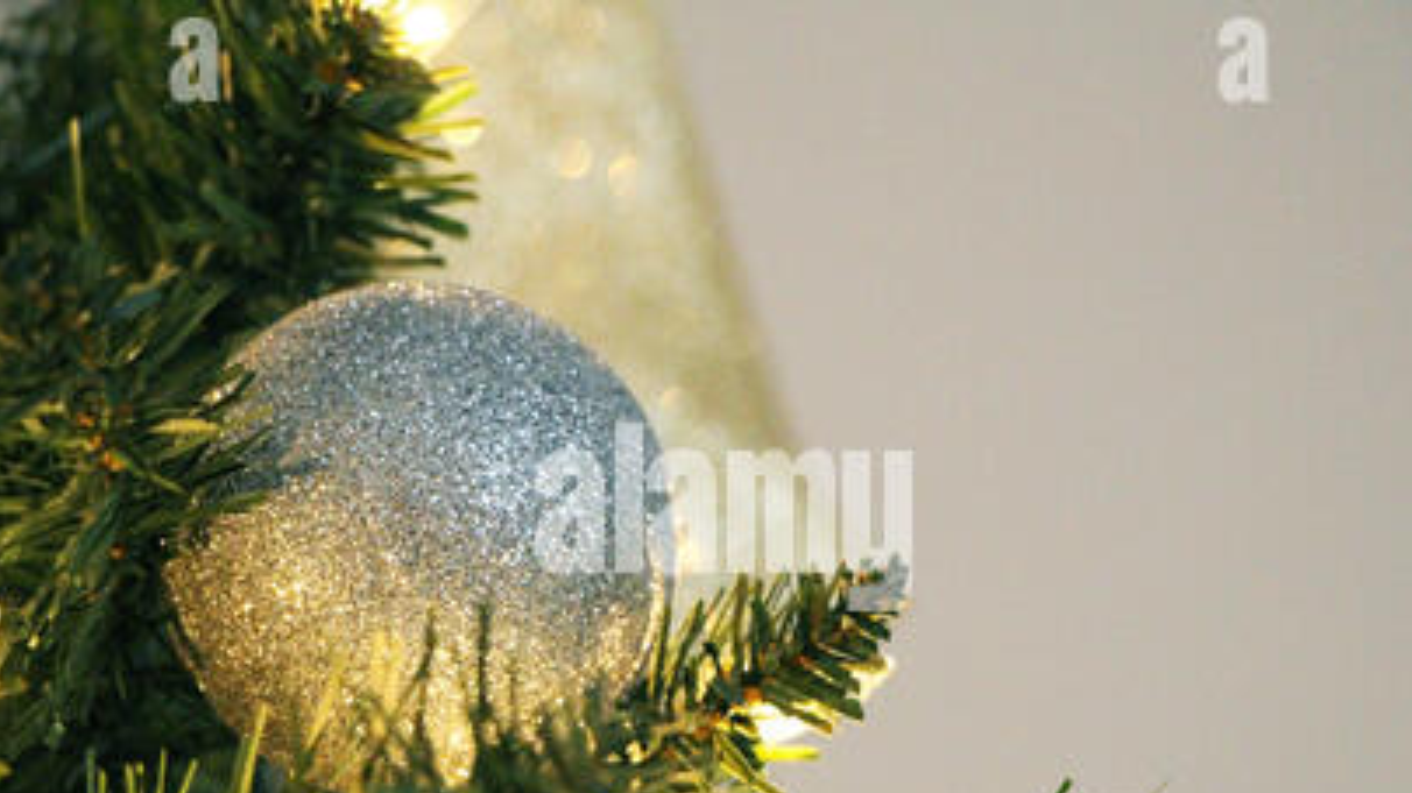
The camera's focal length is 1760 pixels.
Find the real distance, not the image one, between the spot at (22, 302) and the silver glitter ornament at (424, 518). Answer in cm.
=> About 6.2 cm.
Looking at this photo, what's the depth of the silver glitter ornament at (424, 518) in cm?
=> About 23.8 cm.
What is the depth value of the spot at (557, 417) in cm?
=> About 24.5 cm.
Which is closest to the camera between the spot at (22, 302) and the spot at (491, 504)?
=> The spot at (22, 302).
